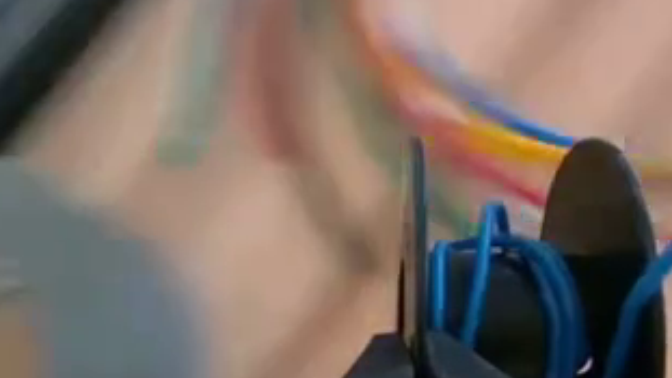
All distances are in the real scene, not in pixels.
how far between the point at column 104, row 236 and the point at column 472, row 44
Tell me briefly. 14.3 cm or so.
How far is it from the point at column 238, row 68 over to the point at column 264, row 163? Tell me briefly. Approximately 4.3 cm.
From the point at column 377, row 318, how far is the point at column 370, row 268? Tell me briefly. About 1.7 cm, straight-line.
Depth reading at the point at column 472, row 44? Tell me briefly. Looks like 25.6 cm.
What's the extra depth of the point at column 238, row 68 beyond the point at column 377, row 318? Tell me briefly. My estimate is 5.0 cm.
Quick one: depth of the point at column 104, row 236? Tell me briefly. Somewhere near 20.6 cm.
